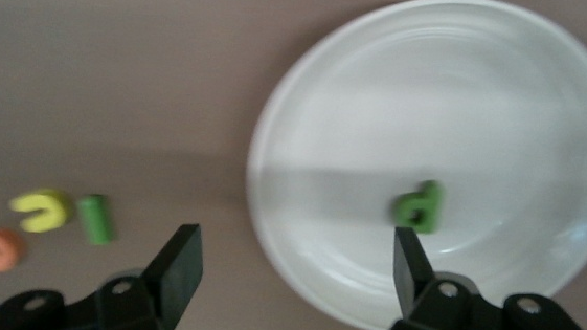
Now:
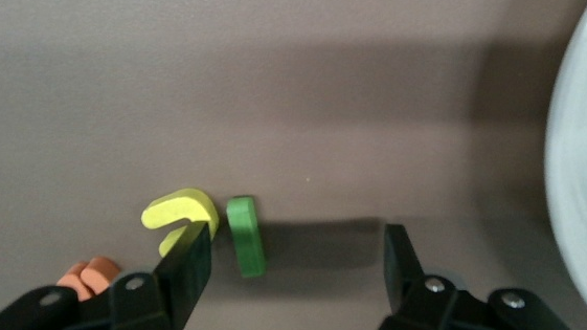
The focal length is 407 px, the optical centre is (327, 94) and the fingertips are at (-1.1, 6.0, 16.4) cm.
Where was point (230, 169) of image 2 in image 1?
[80, 177]
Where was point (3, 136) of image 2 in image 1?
out of view
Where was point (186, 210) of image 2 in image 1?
[47, 202]
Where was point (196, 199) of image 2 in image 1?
[53, 197]
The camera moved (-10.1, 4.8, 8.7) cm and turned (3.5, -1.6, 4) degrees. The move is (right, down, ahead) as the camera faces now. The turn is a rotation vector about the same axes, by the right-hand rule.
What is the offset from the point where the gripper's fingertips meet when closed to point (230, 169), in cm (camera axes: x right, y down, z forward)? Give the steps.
Same point in image 1: (80, 177)
Lens distortion: small
Corrected for the turn = (80, 177) rotated by (-3.5, 1.6, -4) degrees = (99, 218)
Disparity in x = 99 - 230 = -131 px
Pixels from centre = 99 - 327 = -228 px
Depth = (focal length · move right - pixels from centre · move ahead) / disparity = (407 · (-10.1) - (-228) · 8.7) / (-131) = (-4110.7 - (-1983.6)) / (-131) = -2127.1 / (-131) = 16.2 cm
Right of the camera = (x - centre x) · depth / focal length = (230 - 327) · 16.2 / 407 = -3.9 cm
Down from the camera = (y - centre y) · depth / focal length = (169 - 94) · 16.2 / 407 = 3.0 cm
Offset = (right, down, depth) - fingertips = (-3.9, 3.0, 16.2) - (-1.1, 6.0, 16.4) = (-2.8, -3.0, -0.2) cm
Between the fingers? no
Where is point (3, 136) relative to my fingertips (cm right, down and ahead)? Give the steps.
Same point in image 1: out of view, so can't triangulate
Depth by eye ≈ 15.2 cm
Right of the camera ≈ -12.3 cm
Down from the camera ≈ 1.6 cm
Offset = (right, down, depth) - fingertips = (-12.3, 1.6, 15.2) - (-1.1, 6.0, 16.4) = (-11.2, -4.4, -1.2) cm
Between the fingers? no
